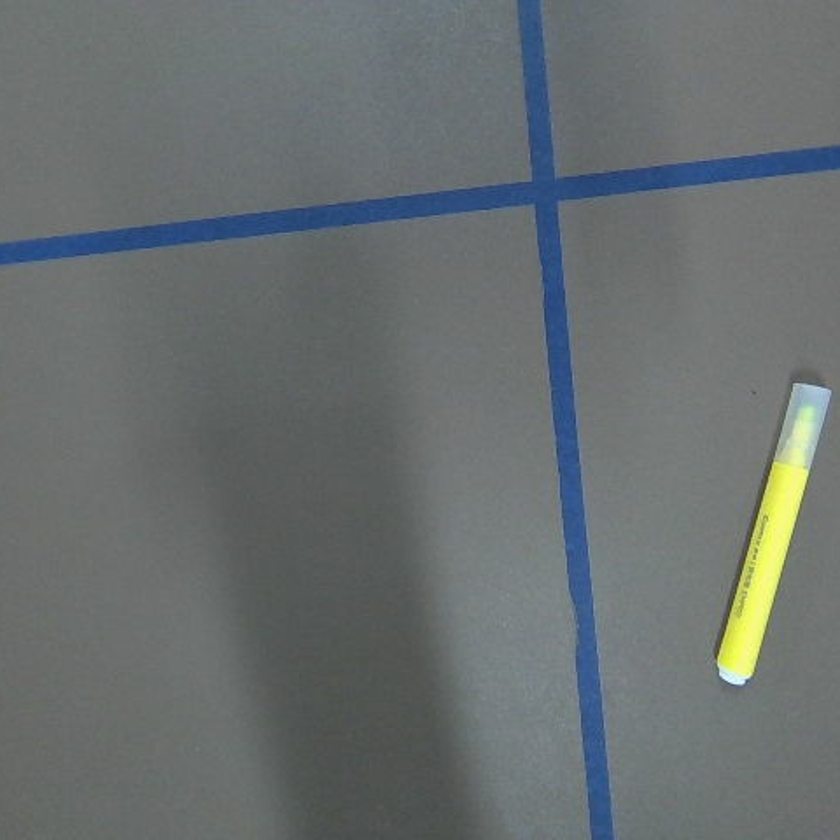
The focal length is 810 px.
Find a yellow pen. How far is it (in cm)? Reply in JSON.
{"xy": [774, 534], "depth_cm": 34.7}
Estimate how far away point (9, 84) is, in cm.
36.8
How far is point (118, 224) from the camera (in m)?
0.37
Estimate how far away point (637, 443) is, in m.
0.36
